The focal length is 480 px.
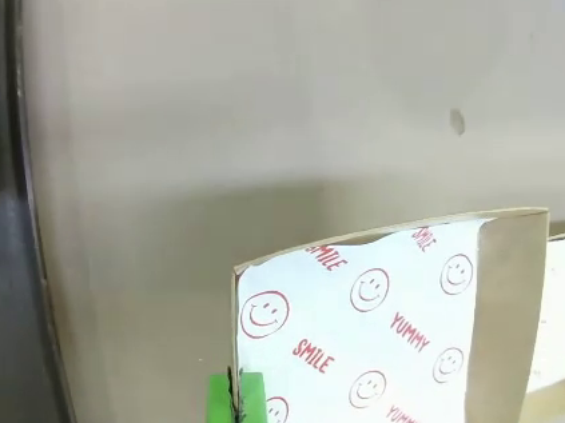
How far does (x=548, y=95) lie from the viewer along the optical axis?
0.31 metres

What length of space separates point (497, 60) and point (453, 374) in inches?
8.59

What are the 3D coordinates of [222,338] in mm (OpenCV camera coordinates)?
(-35, 75, 279)

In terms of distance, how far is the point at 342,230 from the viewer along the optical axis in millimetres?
286

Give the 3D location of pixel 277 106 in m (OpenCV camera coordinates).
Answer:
(-0.002, -0.060, 0.270)

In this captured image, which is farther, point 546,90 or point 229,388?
point 546,90

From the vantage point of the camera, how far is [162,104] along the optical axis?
0.842ft

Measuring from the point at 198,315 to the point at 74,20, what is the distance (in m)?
0.19

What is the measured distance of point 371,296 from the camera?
163mm

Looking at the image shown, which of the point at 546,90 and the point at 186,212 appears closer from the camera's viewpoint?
the point at 186,212

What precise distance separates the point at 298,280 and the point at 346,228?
13.9cm

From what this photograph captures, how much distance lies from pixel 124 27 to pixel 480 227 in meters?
0.21

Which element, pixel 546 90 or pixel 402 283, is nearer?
pixel 402 283

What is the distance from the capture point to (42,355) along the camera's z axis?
252mm

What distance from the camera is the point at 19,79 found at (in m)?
0.23

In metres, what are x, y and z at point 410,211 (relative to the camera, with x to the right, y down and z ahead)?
(0.080, -0.001, 0.295)

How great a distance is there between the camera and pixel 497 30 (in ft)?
0.97

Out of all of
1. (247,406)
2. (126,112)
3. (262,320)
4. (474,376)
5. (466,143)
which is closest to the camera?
(247,406)

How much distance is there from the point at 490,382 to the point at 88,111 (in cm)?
24.3

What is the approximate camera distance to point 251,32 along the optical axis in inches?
10.35

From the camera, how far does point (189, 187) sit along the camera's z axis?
0.869 feet

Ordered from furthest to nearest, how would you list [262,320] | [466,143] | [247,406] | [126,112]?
[466,143] → [126,112] → [262,320] → [247,406]

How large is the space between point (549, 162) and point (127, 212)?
289 mm
